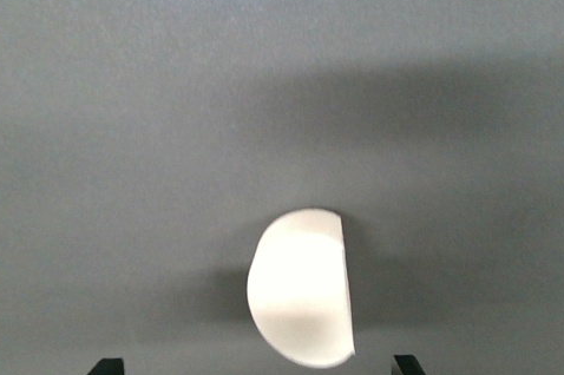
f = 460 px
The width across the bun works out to 4.4 centimeters.
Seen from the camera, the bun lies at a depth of 19.1 centimeters.
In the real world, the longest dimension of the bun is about 6.7 centimeters.
